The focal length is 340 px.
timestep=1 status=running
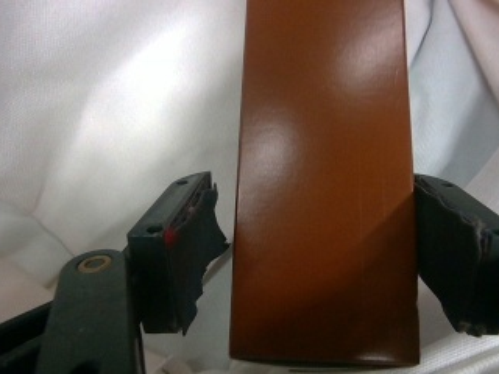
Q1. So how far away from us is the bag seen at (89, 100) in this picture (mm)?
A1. 153 millimetres

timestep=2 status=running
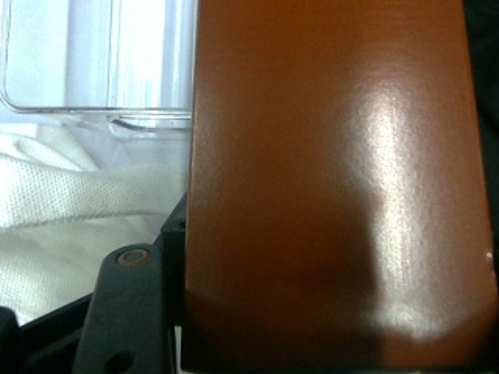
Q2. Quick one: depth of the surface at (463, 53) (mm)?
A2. 70 millimetres

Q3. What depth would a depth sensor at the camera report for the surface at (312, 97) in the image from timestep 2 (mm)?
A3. 73 millimetres

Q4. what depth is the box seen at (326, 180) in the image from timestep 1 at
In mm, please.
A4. 82 millimetres

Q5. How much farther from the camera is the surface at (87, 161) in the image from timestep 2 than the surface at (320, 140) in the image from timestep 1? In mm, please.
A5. 96 millimetres

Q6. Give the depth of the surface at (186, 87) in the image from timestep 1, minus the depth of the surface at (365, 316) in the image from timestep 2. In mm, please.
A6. 96 millimetres

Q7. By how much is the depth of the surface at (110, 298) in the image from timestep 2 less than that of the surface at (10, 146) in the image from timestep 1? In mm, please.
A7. 73 millimetres

